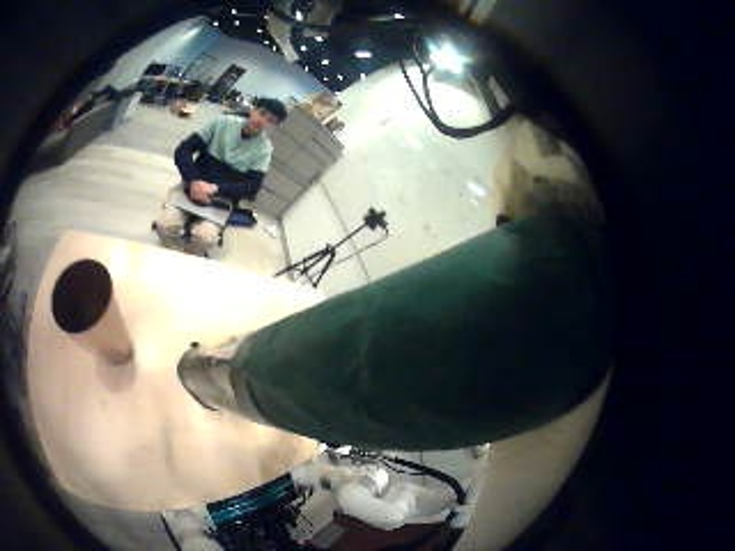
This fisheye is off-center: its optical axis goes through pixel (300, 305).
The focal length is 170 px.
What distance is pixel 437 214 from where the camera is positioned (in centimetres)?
92.3

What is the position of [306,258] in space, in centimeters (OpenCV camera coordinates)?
(2.0, -31.5, 110.7)

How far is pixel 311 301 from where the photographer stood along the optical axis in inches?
36.43

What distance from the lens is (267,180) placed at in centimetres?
181.1

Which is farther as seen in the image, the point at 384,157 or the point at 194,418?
the point at 384,157

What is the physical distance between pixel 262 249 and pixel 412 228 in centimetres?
153.6

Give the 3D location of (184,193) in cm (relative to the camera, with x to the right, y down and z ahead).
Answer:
(-68.1, -64.5, 74.7)

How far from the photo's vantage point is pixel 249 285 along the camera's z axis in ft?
2.187

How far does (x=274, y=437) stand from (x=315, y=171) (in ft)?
8.267

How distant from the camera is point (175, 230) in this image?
0.688 m

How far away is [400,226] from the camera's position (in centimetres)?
113.3

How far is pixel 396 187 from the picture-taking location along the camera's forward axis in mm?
1152

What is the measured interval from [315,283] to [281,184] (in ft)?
5.316

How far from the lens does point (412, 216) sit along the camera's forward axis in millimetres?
1067

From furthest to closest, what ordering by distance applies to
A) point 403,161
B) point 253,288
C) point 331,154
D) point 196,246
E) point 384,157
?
1. point 331,154
2. point 384,157
3. point 403,161
4. point 196,246
5. point 253,288

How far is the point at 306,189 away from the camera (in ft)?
6.652

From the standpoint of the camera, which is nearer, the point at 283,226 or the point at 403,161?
the point at 403,161

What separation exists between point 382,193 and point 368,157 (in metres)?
0.589

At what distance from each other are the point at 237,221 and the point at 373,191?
142.2 centimetres

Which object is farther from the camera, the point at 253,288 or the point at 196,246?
the point at 196,246

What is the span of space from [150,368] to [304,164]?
2353 millimetres

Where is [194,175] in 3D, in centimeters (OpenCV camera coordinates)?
(-61.5, -73.5, 70.7)

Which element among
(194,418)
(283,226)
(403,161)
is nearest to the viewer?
(194,418)
